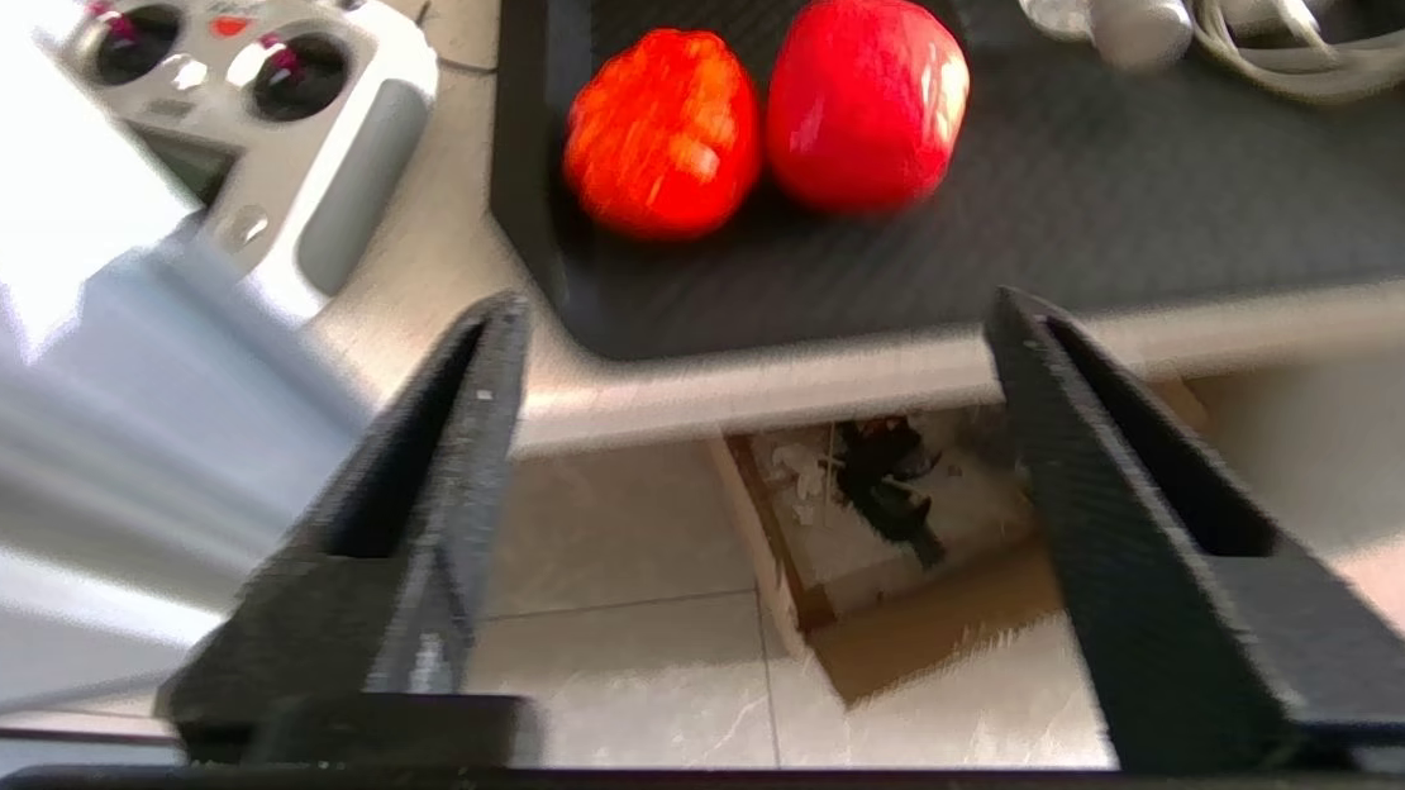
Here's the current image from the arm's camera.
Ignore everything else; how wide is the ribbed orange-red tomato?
8.2cm
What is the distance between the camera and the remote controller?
37.9cm
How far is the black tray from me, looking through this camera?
34.8cm
